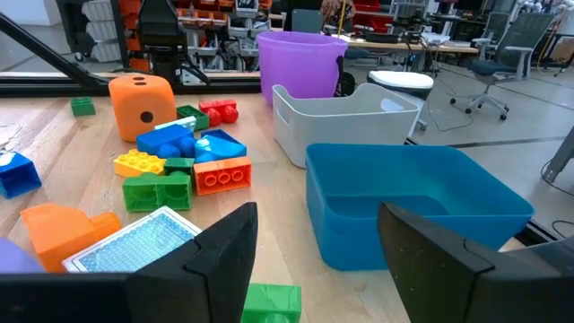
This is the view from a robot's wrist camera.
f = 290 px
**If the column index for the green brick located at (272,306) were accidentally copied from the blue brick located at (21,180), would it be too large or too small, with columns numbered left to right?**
too small

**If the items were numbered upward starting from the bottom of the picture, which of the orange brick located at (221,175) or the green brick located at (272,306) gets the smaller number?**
the green brick

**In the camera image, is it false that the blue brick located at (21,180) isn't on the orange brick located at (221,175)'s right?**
no

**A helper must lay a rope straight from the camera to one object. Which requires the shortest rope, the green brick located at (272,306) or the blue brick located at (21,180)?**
the green brick

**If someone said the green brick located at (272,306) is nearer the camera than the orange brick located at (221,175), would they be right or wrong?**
right

